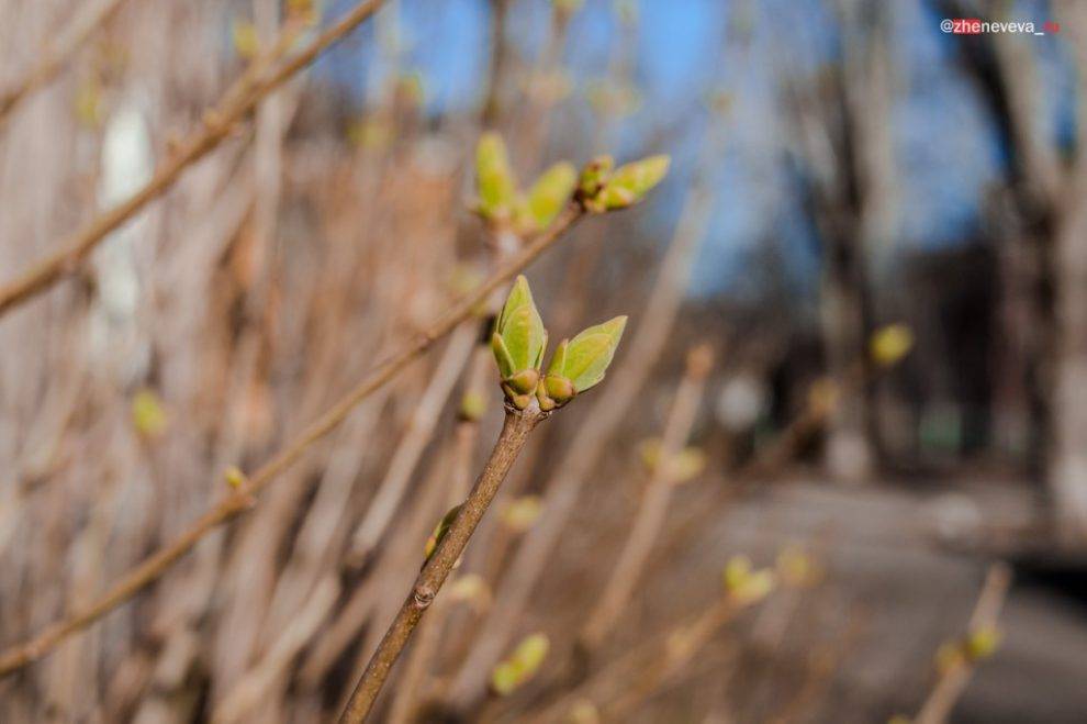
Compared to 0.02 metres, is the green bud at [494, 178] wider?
no
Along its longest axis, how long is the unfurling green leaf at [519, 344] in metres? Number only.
0.019
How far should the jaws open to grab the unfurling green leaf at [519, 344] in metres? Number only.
0.008
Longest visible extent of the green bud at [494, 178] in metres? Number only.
0.017
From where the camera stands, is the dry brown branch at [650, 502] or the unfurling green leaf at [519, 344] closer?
unfurling green leaf
